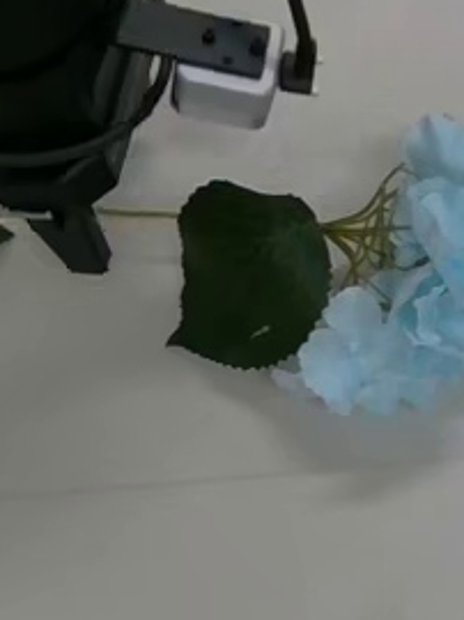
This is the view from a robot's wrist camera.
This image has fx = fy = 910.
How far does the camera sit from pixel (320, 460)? 16.7 inches.
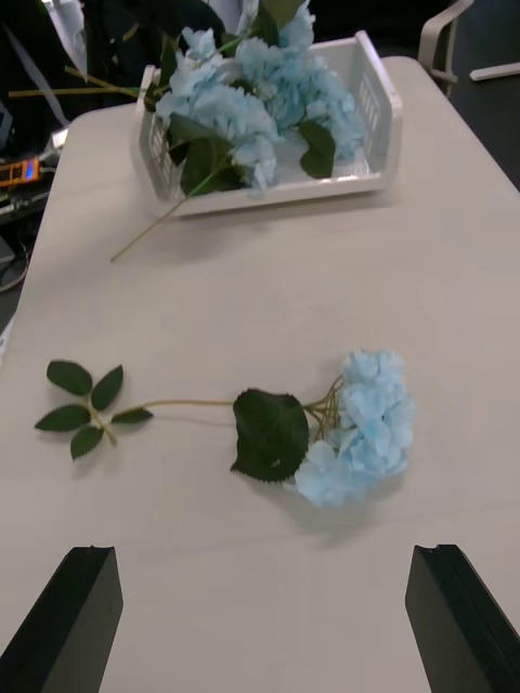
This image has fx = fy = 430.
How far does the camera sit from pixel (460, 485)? 15.2 inches.
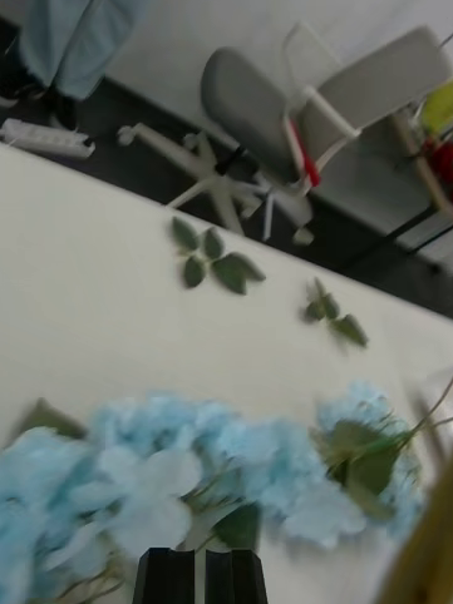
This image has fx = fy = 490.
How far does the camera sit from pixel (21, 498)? 9.2 inches.
